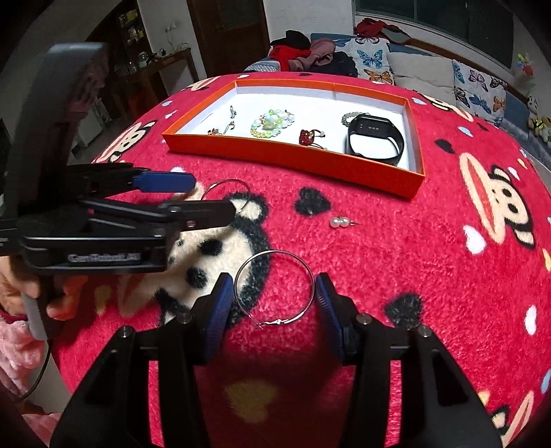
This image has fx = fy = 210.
Which of the black watch seen at (375, 141) or the point at (237, 118) is the shorter distance from the camera? -> the black watch seen at (375, 141)
How far is the point at (182, 253) located from the black watch seen at (375, 141)? -> 23.3 cm
Tell me the distance from the camera to the point at (363, 291). -> 12.6 cm
Compare the point at (366, 287) with the point at (240, 92): which one is closer to the camera? -> the point at (366, 287)
How far do you reckon the point at (294, 217) is from the point at (363, 291)? -> 7.6 cm
